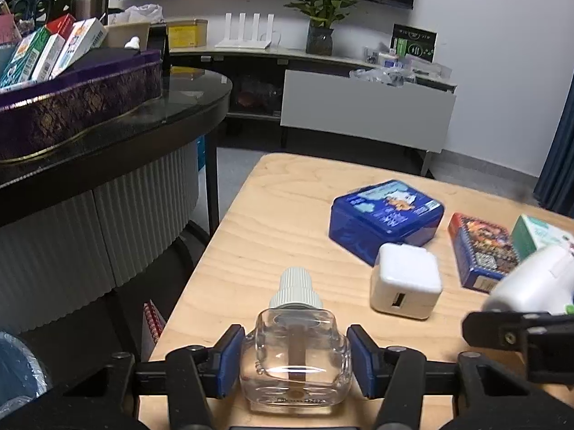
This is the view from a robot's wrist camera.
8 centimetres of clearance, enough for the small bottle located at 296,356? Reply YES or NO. YES
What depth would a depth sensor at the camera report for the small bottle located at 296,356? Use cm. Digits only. 12.9
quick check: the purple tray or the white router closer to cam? purple tray
